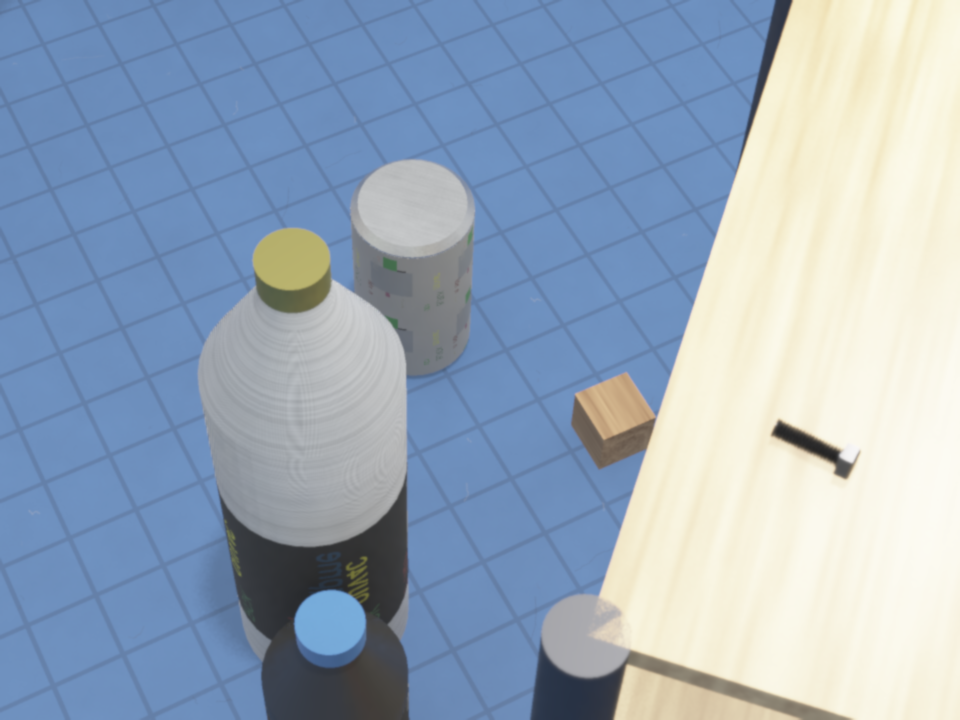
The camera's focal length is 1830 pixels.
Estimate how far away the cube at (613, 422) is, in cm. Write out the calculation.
Actual size: about 4.5 cm
Opposite edges: (597, 384), (629, 456)
Size in pixels = sqrt((629 - 597)^2 + (456 - 384)^2) = 79 px
Distance from the camera = focal length * actual size / size in pixels = 1830 * 4.5 / 79 = 104.2 cm
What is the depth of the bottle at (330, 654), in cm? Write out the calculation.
Actual size: about 6.2 cm
Opposite edges: (265, 654), (405, 654)
Size in pixels = 405 - 265 = 140 px
Distance from the camera = focal length * actual size / size in pixels = 1830 * 6.2 / 140 = 81.0 cm
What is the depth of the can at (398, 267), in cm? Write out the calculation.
Actual size: about 6.4 cm
Opposite edges: (353, 267), (472, 267)
Size in pixels = 472 - 353 = 119 px
Distance from the camera = focal length * actual size / size in pixels = 1830 * 6.4 / 119 = 98.4 cm
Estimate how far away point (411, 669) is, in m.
0.952
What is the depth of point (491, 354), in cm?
106.2
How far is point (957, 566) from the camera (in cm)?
40.4
